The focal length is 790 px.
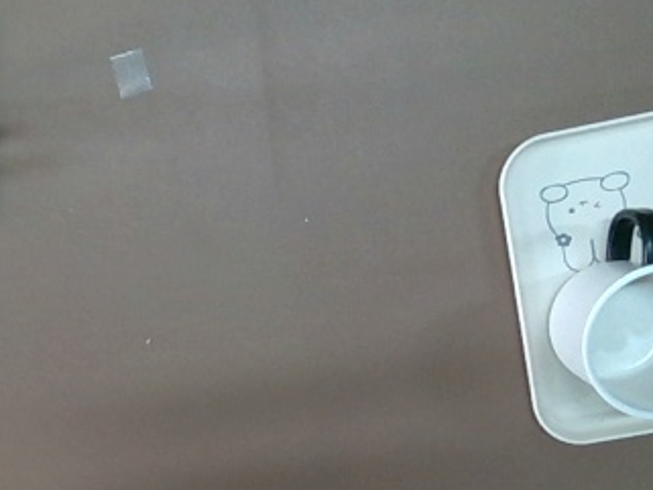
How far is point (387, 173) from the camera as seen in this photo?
57.7 cm

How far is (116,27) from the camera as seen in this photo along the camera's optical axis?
0.56 metres

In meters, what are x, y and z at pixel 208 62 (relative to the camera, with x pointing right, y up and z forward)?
(-0.085, 0.129, 0.567)

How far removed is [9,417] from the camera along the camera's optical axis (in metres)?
0.57

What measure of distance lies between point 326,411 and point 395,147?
0.646 ft

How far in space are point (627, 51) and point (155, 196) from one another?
33.8cm

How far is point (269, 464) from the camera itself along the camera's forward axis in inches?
22.89

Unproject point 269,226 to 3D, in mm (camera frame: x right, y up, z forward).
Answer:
(-42, 12, 574)

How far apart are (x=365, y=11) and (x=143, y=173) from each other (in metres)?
0.19

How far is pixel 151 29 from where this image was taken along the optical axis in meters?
0.56

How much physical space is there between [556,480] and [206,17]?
0.42m

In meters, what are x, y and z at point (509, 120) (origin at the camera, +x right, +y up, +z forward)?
(0.124, 0.084, 0.579)

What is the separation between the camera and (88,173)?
566mm

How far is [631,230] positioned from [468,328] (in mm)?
123

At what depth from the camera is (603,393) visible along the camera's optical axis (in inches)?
20.69

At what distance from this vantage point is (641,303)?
1.932 feet

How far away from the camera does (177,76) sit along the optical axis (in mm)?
567

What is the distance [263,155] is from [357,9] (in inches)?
4.64
